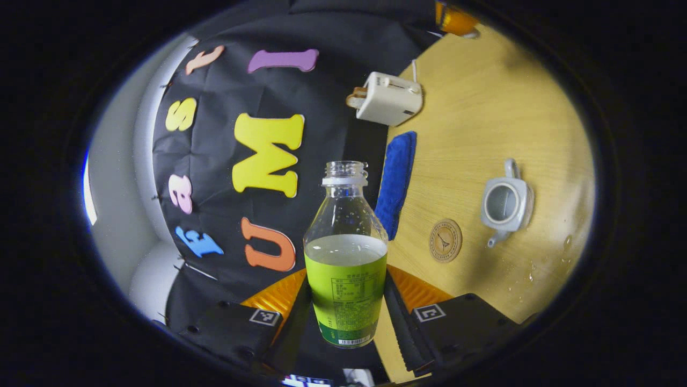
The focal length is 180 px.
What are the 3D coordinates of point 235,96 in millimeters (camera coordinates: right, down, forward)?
(-436, -457, 471)

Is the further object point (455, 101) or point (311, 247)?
point (455, 101)

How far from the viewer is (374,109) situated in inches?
16.83

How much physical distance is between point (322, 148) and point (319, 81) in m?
0.299

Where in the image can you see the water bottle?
(345, 252)

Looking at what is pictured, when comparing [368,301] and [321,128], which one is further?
[321,128]

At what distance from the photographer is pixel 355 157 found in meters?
0.590

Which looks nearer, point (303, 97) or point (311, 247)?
point (311, 247)

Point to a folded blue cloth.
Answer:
(396, 181)

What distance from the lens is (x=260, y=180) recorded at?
0.586 meters

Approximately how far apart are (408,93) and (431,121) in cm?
10.4

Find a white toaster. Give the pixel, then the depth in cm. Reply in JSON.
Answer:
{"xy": [387, 99], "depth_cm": 35.6}

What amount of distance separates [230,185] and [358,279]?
2.264 feet

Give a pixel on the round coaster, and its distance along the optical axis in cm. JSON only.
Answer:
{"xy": [445, 240], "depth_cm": 30.3}

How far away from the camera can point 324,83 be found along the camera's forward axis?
49.6 centimetres

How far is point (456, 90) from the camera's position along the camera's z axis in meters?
0.259

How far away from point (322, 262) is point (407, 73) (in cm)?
68.8

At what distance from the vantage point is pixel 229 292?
2.185 ft

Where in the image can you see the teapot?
(505, 203)

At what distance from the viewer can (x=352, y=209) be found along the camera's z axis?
0.318 ft

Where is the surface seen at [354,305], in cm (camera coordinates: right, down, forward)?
(0.7, 7.9, 8.7)

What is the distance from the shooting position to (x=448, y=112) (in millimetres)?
306
